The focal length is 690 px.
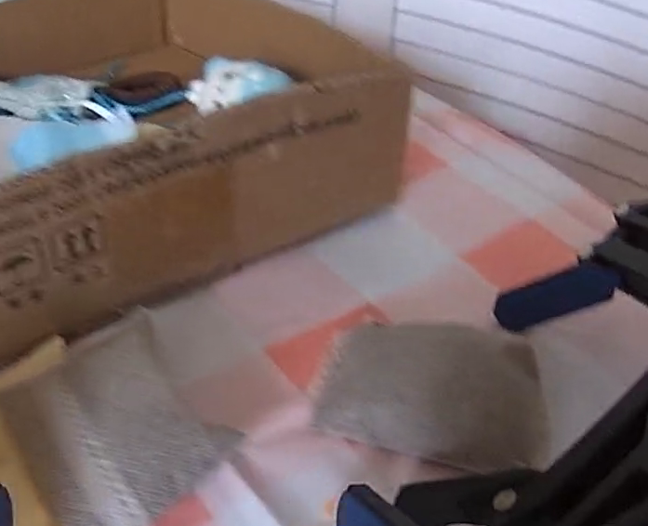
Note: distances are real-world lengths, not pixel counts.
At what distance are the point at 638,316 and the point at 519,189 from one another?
4.21 inches

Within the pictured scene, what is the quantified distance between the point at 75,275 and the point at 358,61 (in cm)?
17.4

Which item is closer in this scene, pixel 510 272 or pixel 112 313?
pixel 112 313

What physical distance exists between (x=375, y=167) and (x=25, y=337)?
174mm

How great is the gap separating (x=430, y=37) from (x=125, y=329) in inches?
14.75

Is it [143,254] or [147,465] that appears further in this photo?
[143,254]

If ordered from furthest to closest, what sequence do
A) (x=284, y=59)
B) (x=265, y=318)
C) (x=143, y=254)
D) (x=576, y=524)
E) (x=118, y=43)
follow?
(x=118, y=43)
(x=284, y=59)
(x=265, y=318)
(x=143, y=254)
(x=576, y=524)

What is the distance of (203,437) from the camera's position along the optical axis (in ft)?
0.678

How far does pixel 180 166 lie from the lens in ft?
0.826

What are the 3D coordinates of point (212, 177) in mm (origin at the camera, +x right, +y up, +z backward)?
(-42, 34, -264)

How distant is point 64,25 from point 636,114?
16.21 inches

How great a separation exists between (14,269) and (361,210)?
6.59 inches

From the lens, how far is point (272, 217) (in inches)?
11.74

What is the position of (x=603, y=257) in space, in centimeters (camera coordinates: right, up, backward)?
(10.8, 0.4, -25.1)

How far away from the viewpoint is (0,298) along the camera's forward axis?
0.230 m

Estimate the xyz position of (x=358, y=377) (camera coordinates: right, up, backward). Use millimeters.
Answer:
(13, -42, -252)

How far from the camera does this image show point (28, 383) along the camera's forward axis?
229 millimetres

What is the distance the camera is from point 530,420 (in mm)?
239

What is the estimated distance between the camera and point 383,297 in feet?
0.996

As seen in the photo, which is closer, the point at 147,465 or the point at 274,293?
the point at 147,465

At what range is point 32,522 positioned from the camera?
19.1cm

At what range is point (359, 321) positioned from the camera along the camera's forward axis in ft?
0.955

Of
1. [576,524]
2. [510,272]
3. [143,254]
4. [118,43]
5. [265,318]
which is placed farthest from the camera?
[118,43]
